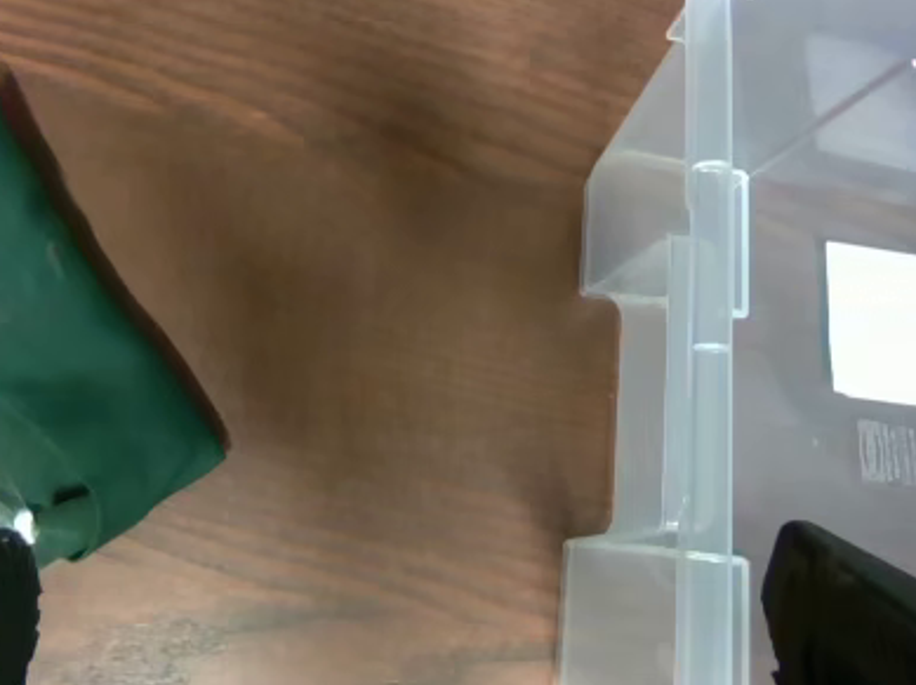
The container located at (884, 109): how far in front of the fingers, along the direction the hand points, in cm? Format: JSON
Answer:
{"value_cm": 23.1}
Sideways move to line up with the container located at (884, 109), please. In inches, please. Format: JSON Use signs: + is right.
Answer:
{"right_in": 7.8}
